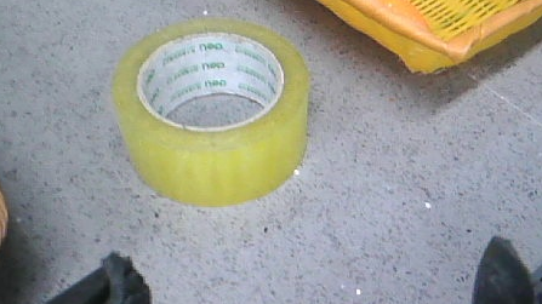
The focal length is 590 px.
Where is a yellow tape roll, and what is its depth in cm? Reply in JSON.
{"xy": [206, 57], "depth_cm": 37.5}
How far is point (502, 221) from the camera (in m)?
0.343
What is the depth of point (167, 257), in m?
0.318
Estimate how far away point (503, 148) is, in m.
0.378
